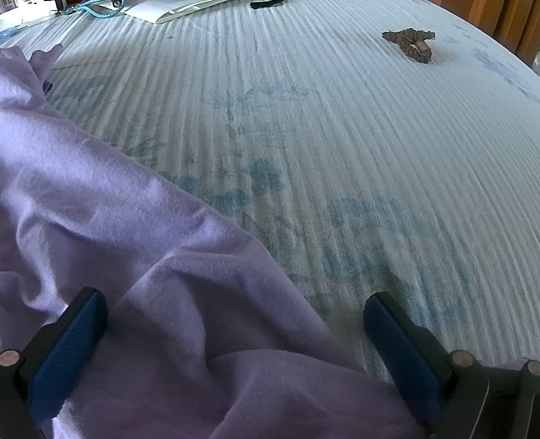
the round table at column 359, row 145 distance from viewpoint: 17.6 centimetres
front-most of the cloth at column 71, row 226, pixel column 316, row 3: the cloth at column 71, row 226
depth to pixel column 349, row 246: 13.7 centimetres
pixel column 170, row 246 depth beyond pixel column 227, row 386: 2.8 centimetres
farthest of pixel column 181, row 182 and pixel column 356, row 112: pixel column 356, row 112
